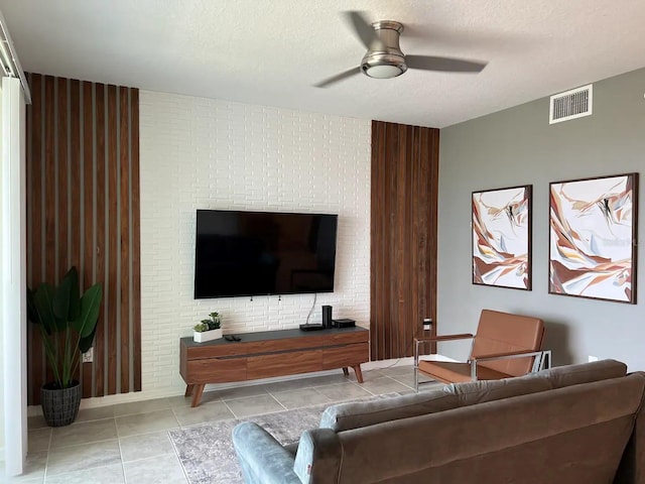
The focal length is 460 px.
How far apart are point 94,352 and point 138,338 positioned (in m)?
0.37

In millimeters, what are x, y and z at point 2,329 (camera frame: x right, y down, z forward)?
(-2182, 594, 3164)

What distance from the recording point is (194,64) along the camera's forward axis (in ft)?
11.6

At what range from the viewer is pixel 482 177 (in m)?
5.07

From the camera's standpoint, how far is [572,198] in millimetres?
4051

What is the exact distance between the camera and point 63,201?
12.9ft

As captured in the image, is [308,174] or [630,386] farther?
[308,174]

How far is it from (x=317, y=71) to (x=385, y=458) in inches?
117

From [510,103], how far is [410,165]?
131 cm

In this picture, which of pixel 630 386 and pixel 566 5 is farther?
pixel 566 5

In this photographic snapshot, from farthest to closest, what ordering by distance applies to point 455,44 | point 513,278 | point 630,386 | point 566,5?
point 513,278 → point 455,44 → point 566,5 → point 630,386

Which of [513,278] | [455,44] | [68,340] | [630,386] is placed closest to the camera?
[630,386]

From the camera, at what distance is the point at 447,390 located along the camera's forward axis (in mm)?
1943

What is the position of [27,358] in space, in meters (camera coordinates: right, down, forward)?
(-2.39, 0.95, 3.77)

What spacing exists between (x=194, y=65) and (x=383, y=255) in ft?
9.51

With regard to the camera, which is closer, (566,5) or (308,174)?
(566,5)

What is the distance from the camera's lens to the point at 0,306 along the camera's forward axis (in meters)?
3.10

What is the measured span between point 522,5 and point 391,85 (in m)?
1.48

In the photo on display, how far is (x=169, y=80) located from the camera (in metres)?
3.93

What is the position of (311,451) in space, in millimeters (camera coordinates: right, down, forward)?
(-34, 675, 1497)

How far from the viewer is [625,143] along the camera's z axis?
146 inches

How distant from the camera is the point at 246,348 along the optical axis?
4.23 meters

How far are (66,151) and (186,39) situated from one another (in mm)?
1620
